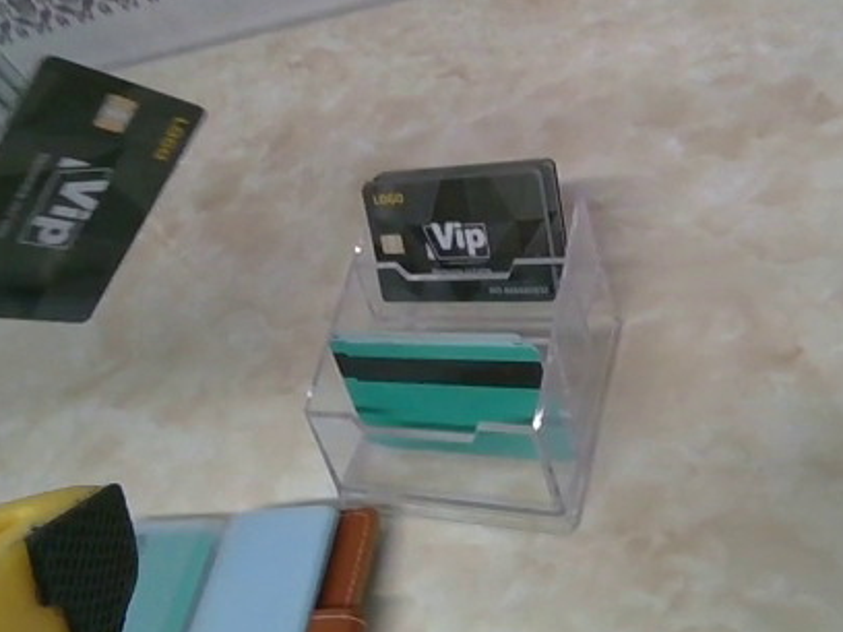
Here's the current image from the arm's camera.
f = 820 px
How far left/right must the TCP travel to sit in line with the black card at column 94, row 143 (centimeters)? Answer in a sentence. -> The arm's lateral step to align the jaws with the black card at column 94, row 143 is 12.4 centimetres left.
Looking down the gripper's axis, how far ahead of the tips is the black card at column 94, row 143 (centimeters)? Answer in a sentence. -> The axial distance from the jaws to the black card at column 94, row 143 is 15.1 centimetres.
